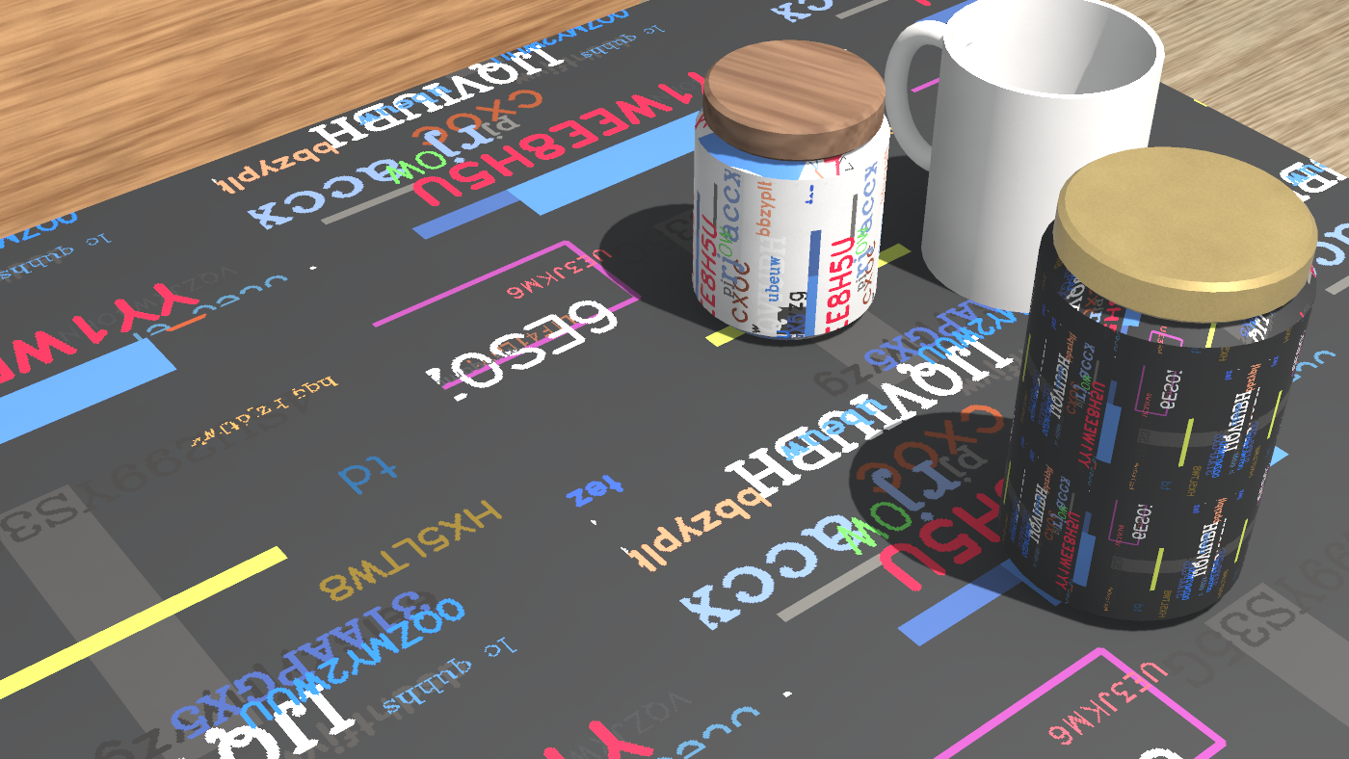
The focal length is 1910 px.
How much distance lies between the mug near x=1017, y=131 and the surface at x=102, y=733, point to point in mm?
Answer: 396 mm
Please give distance of the surface at x=1245, y=591 from the jar near x=789, y=189. Give it in mm.
Answer: 218 mm
Does the surface at x=1142, y=670 lie farther from the camera than the mug near x=1017, y=131?
Answer: no
Is the camera more than 400 mm away from the jar near x=789, y=189?
Answer: yes
Roughly how far is the surface at x=1071, y=207 from the surface at x=1180, y=7 in the actual scene in mm?
Answer: 2518 mm
Depth of the surface at x=1180, y=7 from the viewer in mm?
Answer: 2961 mm
